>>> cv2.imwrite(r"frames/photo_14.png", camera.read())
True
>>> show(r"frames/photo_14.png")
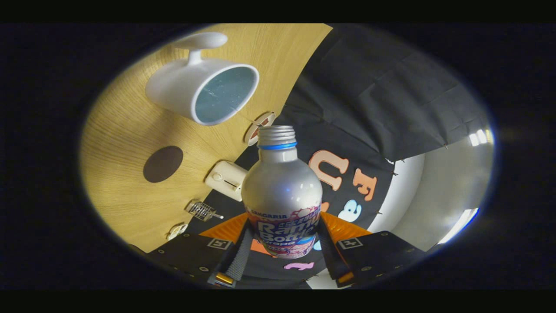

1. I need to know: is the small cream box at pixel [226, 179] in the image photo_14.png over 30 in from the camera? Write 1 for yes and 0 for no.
0
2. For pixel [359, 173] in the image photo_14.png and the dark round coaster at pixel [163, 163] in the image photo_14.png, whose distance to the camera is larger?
pixel [359, 173] in the image photo_14.png
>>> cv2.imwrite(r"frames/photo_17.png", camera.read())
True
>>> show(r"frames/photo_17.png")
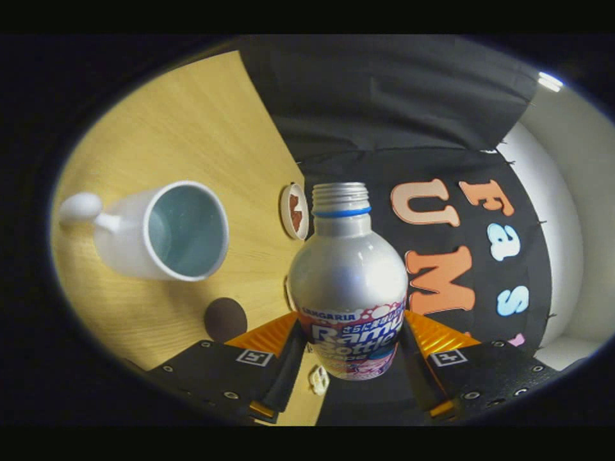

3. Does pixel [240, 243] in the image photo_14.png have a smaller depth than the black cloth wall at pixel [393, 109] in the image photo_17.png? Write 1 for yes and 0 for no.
1
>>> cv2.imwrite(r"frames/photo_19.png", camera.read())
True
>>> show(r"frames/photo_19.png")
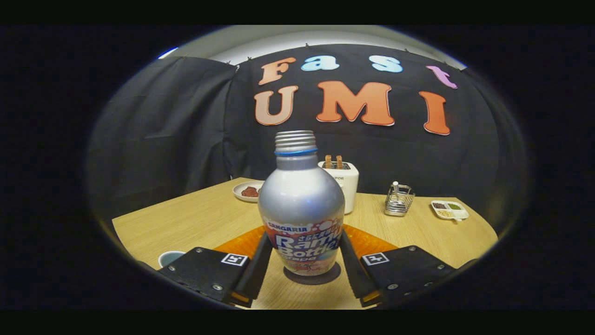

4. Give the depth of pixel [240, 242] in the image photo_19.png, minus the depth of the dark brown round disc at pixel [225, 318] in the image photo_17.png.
-6.7 in
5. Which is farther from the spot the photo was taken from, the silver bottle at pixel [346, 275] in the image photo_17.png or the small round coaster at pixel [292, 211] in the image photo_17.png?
the small round coaster
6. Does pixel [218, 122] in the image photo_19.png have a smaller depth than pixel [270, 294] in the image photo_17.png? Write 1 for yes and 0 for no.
0
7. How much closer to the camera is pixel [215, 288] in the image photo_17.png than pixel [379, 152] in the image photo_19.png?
15.5 in
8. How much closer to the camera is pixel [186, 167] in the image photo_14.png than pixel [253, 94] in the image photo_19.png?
21.6 in
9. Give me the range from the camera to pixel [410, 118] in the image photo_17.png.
26.2 in
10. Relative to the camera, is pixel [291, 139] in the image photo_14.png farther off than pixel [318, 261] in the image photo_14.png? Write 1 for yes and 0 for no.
0
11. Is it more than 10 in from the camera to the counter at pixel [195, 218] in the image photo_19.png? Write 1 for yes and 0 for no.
1
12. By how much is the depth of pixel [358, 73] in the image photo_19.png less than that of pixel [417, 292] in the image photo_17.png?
6.1 in
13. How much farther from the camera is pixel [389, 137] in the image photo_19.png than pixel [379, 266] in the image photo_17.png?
21.0 in
